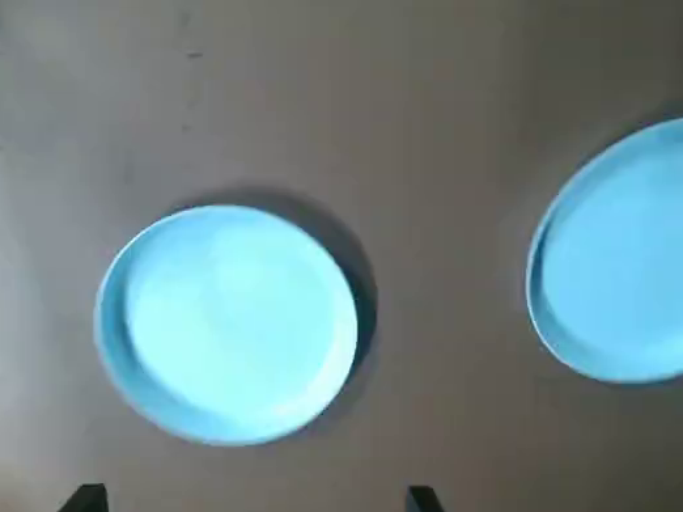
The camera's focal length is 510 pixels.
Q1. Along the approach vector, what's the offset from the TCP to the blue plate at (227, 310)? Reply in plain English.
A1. The gripper's remaining advance to be level with the blue plate at (227, 310) is 8.6in.

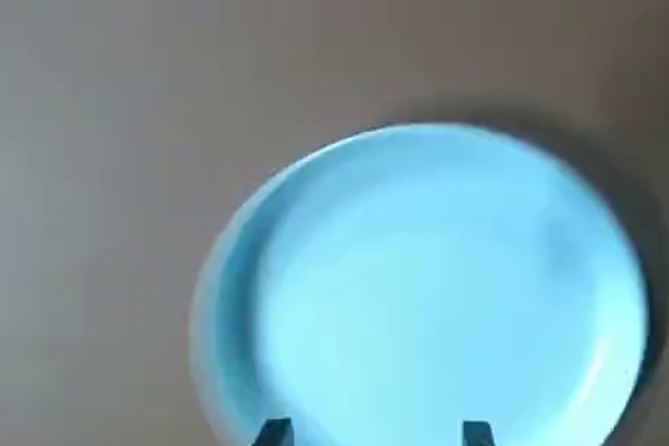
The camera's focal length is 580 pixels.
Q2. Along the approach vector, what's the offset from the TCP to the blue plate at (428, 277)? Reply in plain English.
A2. The gripper's remaining advance to be level with the blue plate at (428, 277) is 4.0in.

